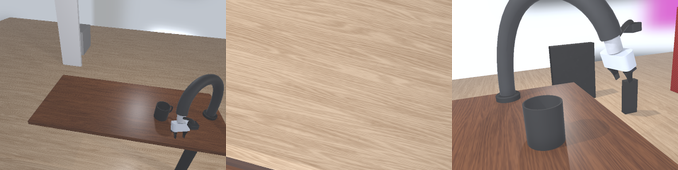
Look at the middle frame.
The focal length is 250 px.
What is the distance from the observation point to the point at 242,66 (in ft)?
3.20

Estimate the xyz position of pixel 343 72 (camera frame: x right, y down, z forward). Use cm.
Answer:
(1.6, -5.2, 103.6)

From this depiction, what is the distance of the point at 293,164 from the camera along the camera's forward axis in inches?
38.24

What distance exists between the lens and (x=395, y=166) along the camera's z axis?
103.1cm

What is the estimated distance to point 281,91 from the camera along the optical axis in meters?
0.99

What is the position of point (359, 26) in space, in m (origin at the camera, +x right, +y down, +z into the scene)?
(0.081, -0.246, 1.064)

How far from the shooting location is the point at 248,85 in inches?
38.30

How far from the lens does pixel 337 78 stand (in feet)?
3.38

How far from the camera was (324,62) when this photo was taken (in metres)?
1.03

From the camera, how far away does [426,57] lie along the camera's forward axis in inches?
43.00

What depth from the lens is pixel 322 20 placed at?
104.3cm

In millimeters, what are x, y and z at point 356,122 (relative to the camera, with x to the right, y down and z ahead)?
(68, 150, 1024)
